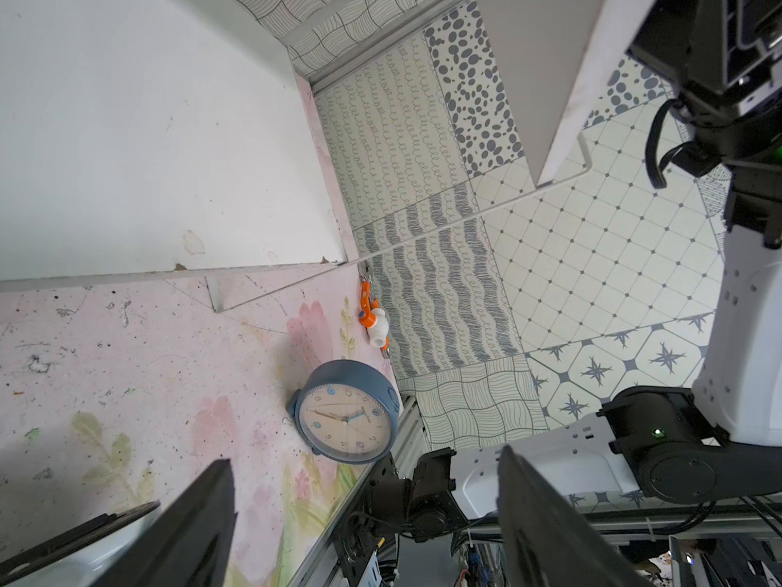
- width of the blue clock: 12.4 cm
